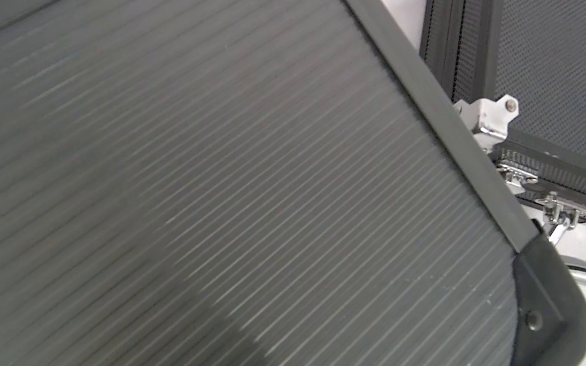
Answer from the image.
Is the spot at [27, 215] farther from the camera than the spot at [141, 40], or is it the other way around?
the spot at [141, 40]
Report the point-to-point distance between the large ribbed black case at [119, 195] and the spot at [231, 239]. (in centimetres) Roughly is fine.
roughly 3 cm
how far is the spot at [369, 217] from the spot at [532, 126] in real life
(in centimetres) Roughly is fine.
roughly 11 cm
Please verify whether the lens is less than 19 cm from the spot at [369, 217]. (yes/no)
yes
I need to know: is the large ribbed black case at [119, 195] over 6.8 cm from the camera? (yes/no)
yes
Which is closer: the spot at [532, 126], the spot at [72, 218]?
the spot at [72, 218]
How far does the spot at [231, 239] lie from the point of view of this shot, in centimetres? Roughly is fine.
roughly 10 cm
